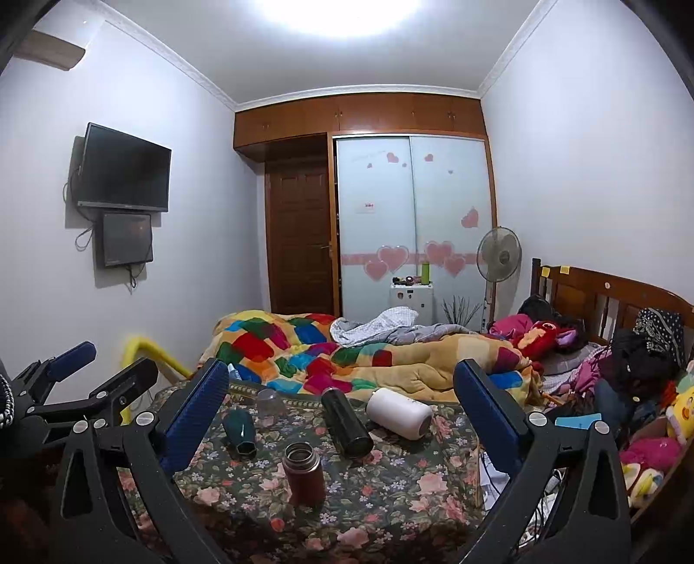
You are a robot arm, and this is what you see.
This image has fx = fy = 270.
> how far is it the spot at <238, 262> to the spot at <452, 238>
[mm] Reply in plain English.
Measured in 3D, the distance from the spot at <238, 262> to the spot at <452, 238> is 2094 mm.
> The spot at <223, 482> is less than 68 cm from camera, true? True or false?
True.
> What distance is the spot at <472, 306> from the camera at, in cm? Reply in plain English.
The spot at <472, 306> lies at roughly 227.9 cm from the camera.
